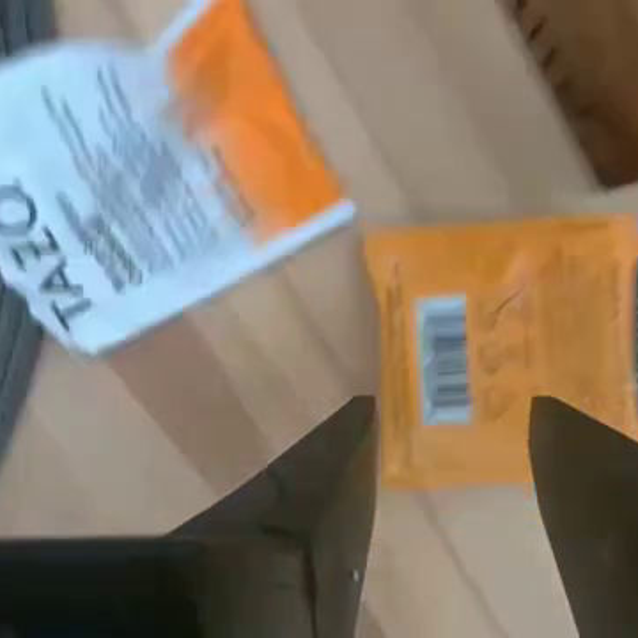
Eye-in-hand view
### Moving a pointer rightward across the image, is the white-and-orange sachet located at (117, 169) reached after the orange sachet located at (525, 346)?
no

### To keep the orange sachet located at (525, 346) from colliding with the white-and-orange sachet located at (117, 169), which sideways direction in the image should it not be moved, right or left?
left

